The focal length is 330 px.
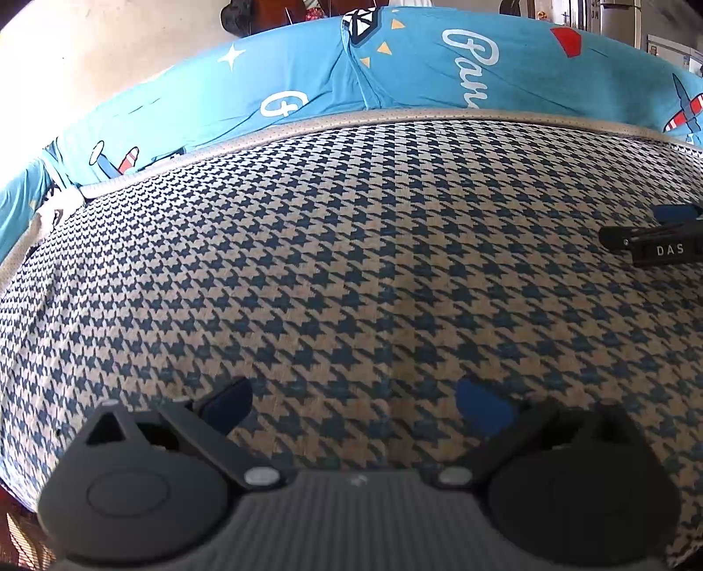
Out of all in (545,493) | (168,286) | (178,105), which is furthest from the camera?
(178,105)

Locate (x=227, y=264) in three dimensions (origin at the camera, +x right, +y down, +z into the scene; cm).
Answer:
(-11.4, -3.1, 26.3)

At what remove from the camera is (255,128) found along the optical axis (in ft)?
1.073

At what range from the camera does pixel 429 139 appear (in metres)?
0.338

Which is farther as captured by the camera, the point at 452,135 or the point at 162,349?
the point at 452,135

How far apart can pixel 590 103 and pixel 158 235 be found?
59.6 centimetres

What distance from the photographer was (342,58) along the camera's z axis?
0.952 feet

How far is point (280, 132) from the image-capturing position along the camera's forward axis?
340mm

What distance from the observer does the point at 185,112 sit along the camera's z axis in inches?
11.89

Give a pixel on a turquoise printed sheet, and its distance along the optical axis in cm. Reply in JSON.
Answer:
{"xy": [439, 65], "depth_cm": 29.9}

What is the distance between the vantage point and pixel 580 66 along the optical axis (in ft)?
0.947

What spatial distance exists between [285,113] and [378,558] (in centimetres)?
39.0

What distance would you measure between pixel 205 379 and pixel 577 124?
0.527m

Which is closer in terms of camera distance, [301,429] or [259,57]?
[301,429]

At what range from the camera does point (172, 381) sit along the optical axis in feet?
0.653

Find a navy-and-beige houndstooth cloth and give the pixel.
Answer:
(351, 263)

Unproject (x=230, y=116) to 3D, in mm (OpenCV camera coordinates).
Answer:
(-150, -214, 314)

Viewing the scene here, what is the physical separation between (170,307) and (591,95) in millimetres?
580

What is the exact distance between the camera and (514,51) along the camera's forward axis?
286 mm
